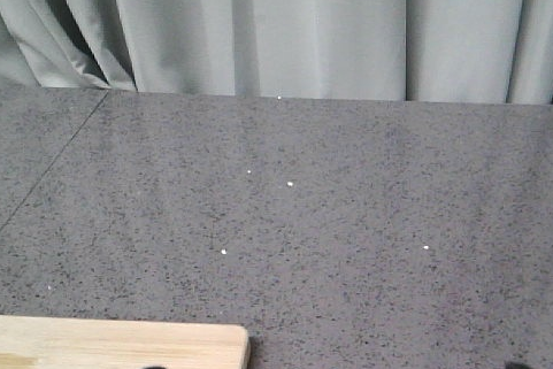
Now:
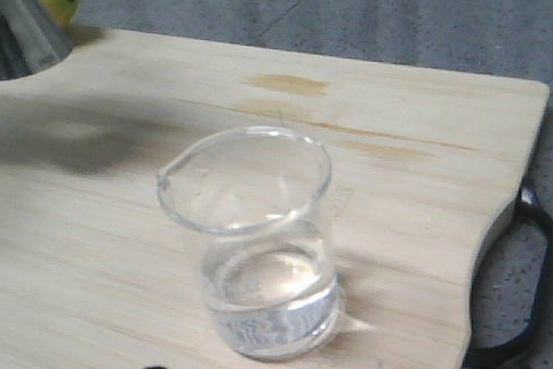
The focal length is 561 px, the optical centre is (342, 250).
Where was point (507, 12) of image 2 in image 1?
[219, 217]
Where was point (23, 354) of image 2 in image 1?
out of view
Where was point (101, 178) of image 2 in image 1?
out of view
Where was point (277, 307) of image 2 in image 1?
out of view
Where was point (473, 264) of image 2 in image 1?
out of view
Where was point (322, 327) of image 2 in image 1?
out of view
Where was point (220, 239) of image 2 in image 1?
out of view
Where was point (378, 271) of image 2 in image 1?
out of view
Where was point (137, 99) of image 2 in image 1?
out of view
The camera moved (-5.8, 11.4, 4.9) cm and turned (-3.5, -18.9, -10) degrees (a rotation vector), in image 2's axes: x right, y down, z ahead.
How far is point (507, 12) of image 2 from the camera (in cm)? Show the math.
Match in image 1: (219, 217)
Lens distortion: small
With the camera's turn undone = (219, 217) rotated by (3.5, 18.9, 10) degrees = (416, 178)
Disparity in y = 178 - 12 = 166 px
Pixels from centre = 178 - 250 = -72 px
Depth = (focal length × move down - pixels from centre × move ahead) / disparity = (561 × 11.4 - (-72) × 4.9) / 166 = (6395.4 - (-352.8)) / 166 = 6748.2 / 166 = 40.7 cm
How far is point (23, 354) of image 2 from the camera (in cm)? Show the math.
Match in image 1: out of view, so can't triangulate
Depth by eye ≈ 19.5 cm
